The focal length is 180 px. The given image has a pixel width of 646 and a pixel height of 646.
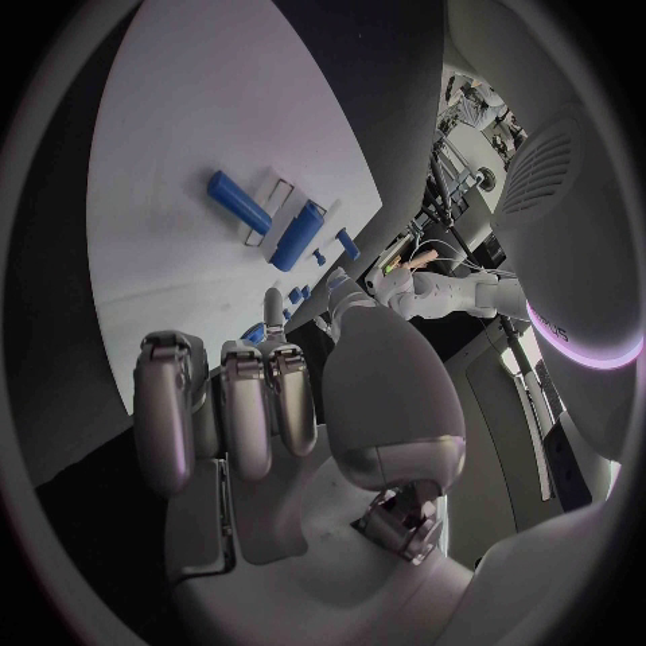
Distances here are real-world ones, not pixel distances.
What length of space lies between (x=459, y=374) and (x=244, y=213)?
2926 millimetres

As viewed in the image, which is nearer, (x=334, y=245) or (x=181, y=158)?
(x=181, y=158)

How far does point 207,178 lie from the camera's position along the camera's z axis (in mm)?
87

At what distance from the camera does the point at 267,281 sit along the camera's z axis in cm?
24.7

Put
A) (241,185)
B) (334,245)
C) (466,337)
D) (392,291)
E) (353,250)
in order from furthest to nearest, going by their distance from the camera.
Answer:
(466,337), (392,291), (334,245), (353,250), (241,185)

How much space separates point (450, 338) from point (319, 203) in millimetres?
2931

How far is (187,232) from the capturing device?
0.10 metres

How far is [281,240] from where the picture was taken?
166 millimetres

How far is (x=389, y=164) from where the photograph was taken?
22.7 centimetres

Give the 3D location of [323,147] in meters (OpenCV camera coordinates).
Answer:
(0.004, -0.123, 0.131)

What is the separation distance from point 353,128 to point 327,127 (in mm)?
36

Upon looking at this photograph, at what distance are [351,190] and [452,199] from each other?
160.9cm

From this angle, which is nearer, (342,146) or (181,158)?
(181,158)

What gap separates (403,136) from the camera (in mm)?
185

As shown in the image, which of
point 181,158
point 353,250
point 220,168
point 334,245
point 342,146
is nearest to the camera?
point 181,158

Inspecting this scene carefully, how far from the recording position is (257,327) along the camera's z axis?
32.9 cm

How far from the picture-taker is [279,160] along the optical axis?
0.12 meters

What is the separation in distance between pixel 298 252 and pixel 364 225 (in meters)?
0.22

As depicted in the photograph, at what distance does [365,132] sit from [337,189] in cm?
6.2

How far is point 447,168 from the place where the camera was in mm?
1289

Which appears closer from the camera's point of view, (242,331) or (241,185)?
(241,185)

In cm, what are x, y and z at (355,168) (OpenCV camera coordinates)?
(4.4, -14.7, 18.4)

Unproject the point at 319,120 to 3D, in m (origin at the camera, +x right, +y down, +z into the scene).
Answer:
(0.000, -0.125, 0.106)
